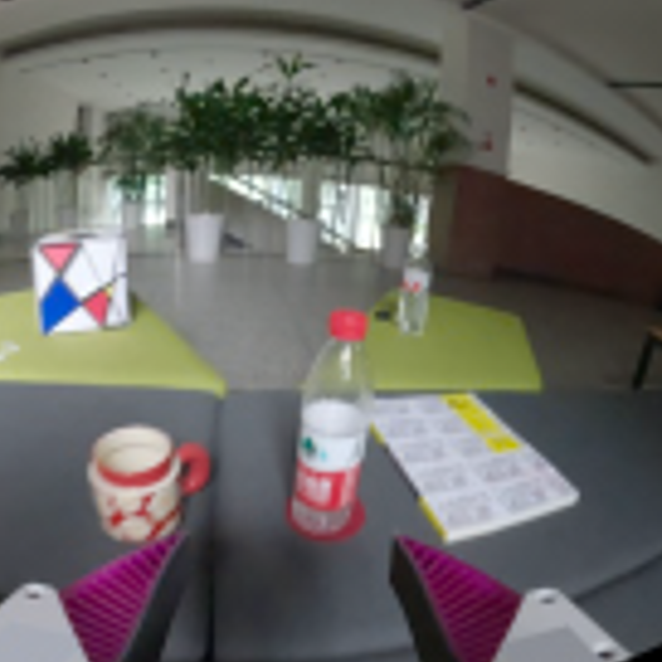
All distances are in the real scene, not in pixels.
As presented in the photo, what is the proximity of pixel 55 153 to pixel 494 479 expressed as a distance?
21.459ft

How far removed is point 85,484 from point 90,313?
545 millimetres

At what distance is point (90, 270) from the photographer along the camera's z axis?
0.82 meters

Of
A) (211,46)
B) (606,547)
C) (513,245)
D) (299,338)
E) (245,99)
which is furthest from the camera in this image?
(211,46)

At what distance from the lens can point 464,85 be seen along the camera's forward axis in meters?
3.83

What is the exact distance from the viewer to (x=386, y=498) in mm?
481

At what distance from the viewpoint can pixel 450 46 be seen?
3927mm

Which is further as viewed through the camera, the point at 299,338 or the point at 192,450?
the point at 299,338

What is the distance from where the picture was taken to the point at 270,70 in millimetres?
6373

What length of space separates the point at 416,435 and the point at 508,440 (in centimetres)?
16.0

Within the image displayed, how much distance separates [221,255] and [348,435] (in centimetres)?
397.4

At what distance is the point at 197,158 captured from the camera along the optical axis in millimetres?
3382

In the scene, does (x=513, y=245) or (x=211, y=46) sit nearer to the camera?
(x=513, y=245)

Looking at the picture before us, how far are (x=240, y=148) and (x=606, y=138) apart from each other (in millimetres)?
7047

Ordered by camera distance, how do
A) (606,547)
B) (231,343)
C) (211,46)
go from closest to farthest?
(606,547)
(231,343)
(211,46)

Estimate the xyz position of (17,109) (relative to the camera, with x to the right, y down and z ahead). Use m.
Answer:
(-4.789, -3.765, 4.607)

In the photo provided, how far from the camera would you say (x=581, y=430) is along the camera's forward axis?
0.70 meters

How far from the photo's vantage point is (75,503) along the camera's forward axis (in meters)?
0.39

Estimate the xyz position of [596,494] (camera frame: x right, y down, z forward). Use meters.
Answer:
(0.411, 0.230, 0.516)

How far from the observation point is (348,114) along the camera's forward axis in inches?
141.42

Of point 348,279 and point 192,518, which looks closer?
point 192,518

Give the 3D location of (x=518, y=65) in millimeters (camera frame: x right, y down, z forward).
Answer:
(2673, -3760, 4584)

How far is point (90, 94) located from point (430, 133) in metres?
6.13
